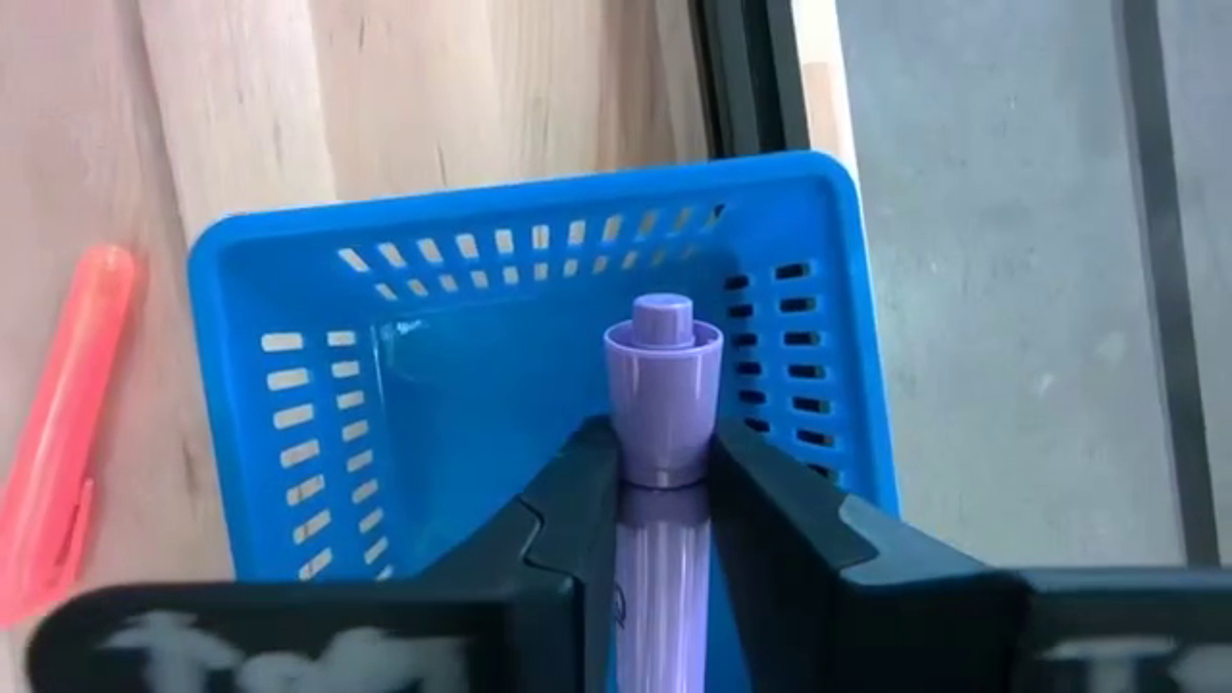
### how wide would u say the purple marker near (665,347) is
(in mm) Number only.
16

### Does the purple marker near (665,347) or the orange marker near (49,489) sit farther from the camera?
orange marker

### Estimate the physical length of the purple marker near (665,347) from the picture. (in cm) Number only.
2.9

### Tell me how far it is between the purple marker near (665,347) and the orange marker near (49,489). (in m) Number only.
0.151

